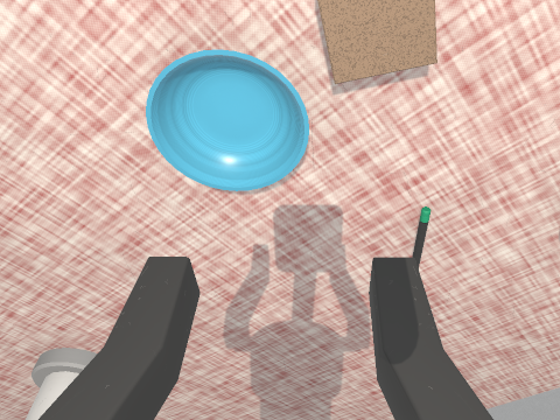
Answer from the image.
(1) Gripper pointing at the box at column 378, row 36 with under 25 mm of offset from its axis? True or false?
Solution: false
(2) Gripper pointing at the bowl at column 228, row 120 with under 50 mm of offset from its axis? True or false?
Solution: false
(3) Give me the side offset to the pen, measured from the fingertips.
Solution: right 93 mm
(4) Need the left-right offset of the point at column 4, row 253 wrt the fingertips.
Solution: left 269 mm
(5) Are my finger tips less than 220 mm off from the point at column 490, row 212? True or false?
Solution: false
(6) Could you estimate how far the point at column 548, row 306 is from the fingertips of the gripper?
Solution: 423 mm
